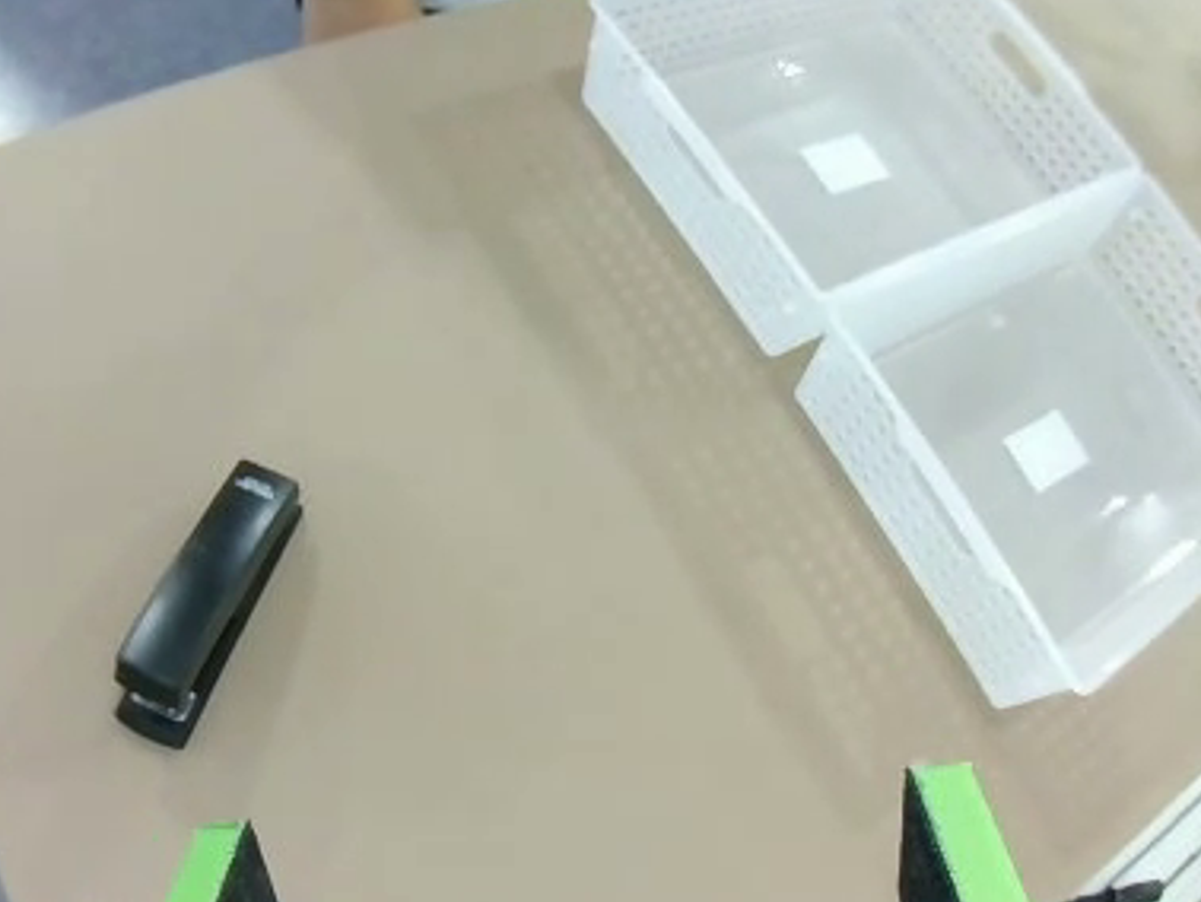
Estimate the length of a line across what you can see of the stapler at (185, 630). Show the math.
Physical size ≈ 12.0 cm
Opposite edges: (134, 731), (267, 471)
Size in pixels = √((267 − 134)² + (731 − 471)²) = 292 px
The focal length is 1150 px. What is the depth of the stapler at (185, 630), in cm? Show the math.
Depth = focal length × physical size / size in pixels = 1150 × 12.0 / 292 = 47.3 cm
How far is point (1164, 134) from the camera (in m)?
0.736
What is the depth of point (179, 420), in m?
0.520
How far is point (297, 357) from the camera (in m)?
0.543
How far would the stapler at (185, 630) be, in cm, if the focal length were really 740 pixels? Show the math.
Depth = focal length × physical size / size in pixels = 740 × 12.0 / 292 = 30.4 cm
